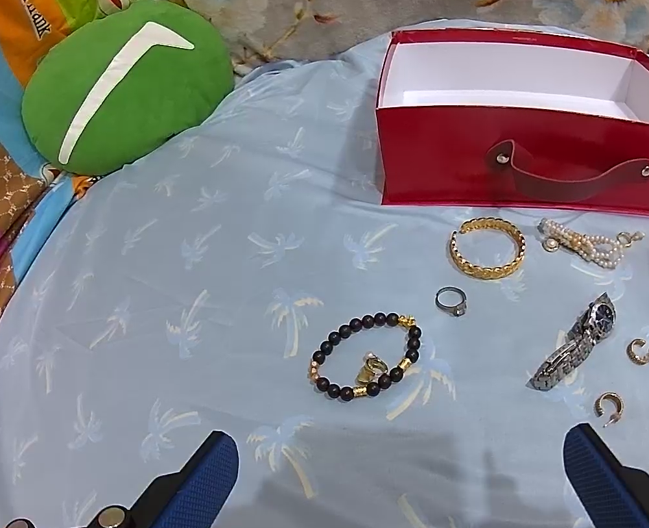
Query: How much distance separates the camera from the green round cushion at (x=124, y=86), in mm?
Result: Roughly 522 mm from the viewpoint.
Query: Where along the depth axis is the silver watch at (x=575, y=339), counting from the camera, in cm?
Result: I'd estimate 20.4 cm.
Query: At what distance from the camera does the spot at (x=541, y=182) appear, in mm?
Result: Roughly 250 mm.
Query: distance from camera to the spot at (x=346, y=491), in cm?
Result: Roughly 18.7 cm.
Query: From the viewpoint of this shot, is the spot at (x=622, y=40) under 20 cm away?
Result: No
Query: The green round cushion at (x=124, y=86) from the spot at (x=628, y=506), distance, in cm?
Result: Close to 68.8 cm.
